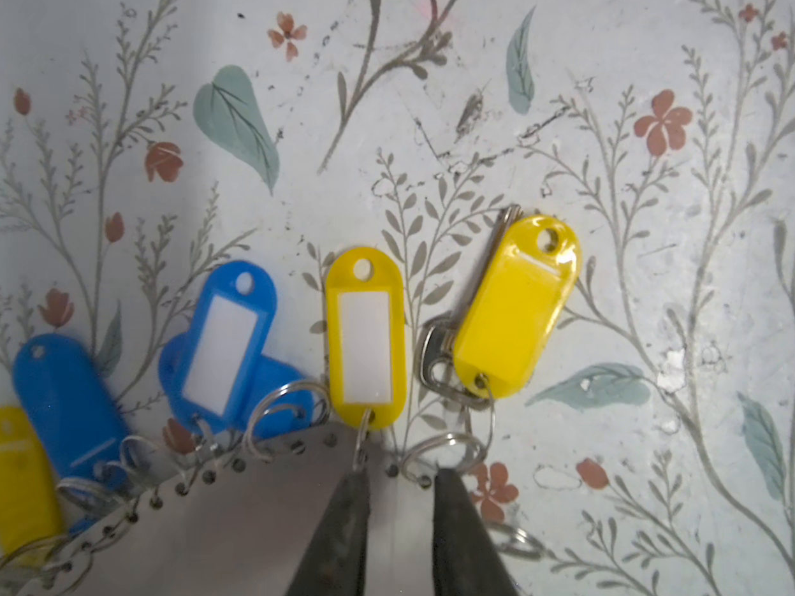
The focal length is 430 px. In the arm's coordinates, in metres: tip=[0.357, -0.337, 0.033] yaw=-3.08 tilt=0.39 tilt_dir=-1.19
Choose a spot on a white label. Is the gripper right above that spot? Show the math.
White label: at (361, 306)
Going straight down, the gripper lands at: (409, 424)
Error right in the image ≈ -0.013 m
Error up in the image ≈ 0.033 m
Image right, in the arm's axes = (cos(yaw), sin(yaw)) = (cos(-3.08), sin(-3.08)) = (-0.998, -0.062)
Image up, in the arm's axes = (-sin(yaw), cos(yaw)) = (0.062, -0.998)
Move = error right * image right + error up * image up = -0.013 * (-0.998, -0.062) + 0.033 * (0.062, -0.998) = (0.015, -0.032) m
New position = tip + move = (0.357, -0.337) + (0.015, -0.032) = (0.372, -0.369) m
Length of the move = sqrt(0.015^2 + (-0.032)^2) = 0.035 m
Lined up (within 0.02 m)? 0.035 >= 0.02, so no
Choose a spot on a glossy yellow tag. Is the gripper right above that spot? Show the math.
Glossy yellow tag: at (532, 275)
Going straight down, the gripper lands at: (409, 424)
Error right in the image ≈ 0.033 m
Error up in the image ≈ 0.043 m
Image right, in the arm's axes = (cos(yaw), sin(yaw)) = (cos(-3.08), sin(-3.08)) = (-0.998, -0.062)
Image up, in the arm's axes = (-sin(yaw), cos(yaw)) = (0.062, -0.998)
Move = error right * image right + error up * image up = 0.033 * (-0.998, -0.062) + 0.043 * (0.062, -0.998) = (-0.030, -0.045) m
New position = tip + move = (0.357, -0.337) + (-0.030, -0.045) = (0.327, -0.382) m
Length of the move = sqrt((-0.030)^2 + (-0.045)^2) = 0.054 m
Lined up (within 0.02 m)? 0.054 >= 0.02, so no
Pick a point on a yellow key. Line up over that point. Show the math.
Yellow key: at (17, 473)
Going straight down, the gripper lands at: (409, 424)
Error right in the image ≈ -0.122 m
Error up in the image ≈ -0.019 m
Image right, in the arm's axes = (cos(yaw), sin(yaw)) = (cos(-3.08), sin(-3.08)) = (-0.998, -0.062)
Image up, in the arm's axes = (-sin(yaw), cos(yaw)) = (0.062, -0.998)
Move = error right * image right + error up * image up = -0.122 * (-0.998, -0.062) + (-0.019) * (0.062, -0.998) = (0.121, 0.027) m
New position = tip + move = (0.357, -0.337) + (0.121, 0.027) = (0.478, -0.310) m
Length of the move = sqrt(0.121^2 + 0.027^2) = 0.124 m
Lined up before the move (within 0.02 m)? 0.124 >= 0.02, so no
